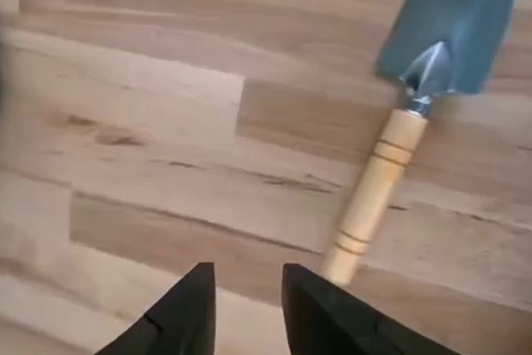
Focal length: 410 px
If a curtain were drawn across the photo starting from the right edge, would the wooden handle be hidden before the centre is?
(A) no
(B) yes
(B) yes
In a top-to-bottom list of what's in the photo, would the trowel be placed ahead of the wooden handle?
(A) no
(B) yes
(B) yes
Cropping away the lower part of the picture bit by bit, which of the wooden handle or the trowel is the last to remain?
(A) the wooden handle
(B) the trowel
(B) the trowel
